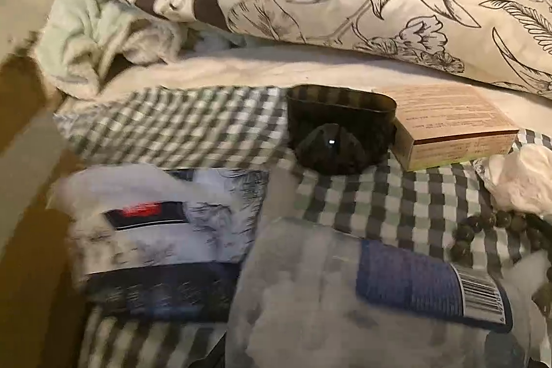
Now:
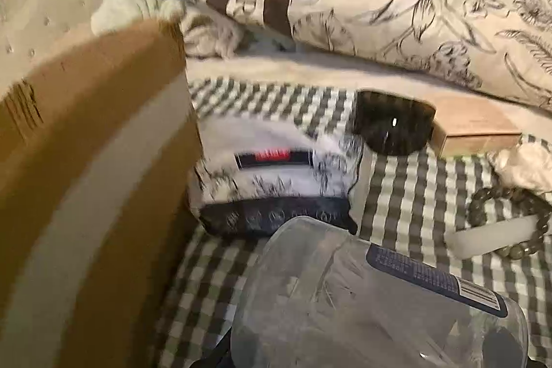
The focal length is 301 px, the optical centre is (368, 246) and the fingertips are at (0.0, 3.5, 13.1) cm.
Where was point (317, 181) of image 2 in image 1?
[202, 242]
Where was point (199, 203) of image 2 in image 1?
[82, 273]
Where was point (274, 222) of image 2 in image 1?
[160, 302]
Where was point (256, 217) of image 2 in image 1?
[140, 294]
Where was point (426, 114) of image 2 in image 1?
[382, 111]
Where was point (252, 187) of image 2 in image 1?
[135, 252]
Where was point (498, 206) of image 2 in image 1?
[489, 239]
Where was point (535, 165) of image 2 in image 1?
[539, 176]
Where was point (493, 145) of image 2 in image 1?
[481, 149]
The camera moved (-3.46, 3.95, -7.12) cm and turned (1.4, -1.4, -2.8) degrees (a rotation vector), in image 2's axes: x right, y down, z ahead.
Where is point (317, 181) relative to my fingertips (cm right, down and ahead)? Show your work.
Match in image 1: (202, 242)
Lens distortion: too large to triangulate
Depth ≈ 18.3 cm
Right of the camera ≈ -3.2 cm
Down from the camera ≈ -4.1 cm
Offset = (right, down, depth) − fingertips = (-3.2, -4.1, 18.3) − (0.0, 3.5, 13.1) = (-3.2, -7.6, 5.2) cm
If I closed now, would that point be between the fingertips? no
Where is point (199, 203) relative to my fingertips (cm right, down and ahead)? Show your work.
Match in image 1: (82, 273)
Lens distortion: too large to triangulate
Depth ≈ 17.9 cm
Right of the camera ≈ -11.5 cm
Down from the camera ≈ -2.9 cm
Offset = (right, down, depth) − fingertips = (-11.5, -2.9, 17.9) − (0.0, 3.5, 13.1) = (-11.5, -6.4, 4.8) cm
If I closed now, would that point be between the fingertips? no
